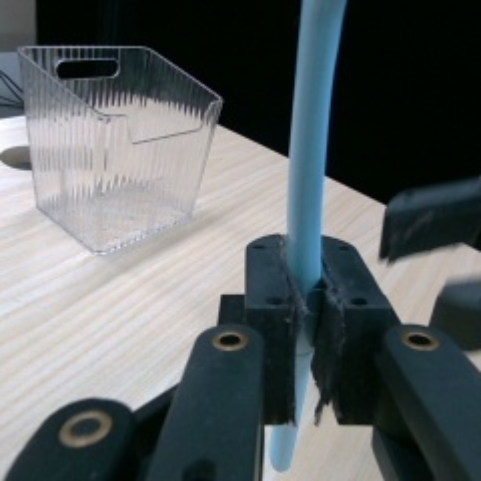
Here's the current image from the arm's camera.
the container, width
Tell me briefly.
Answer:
About 12.2 centimetres, judging by the image.
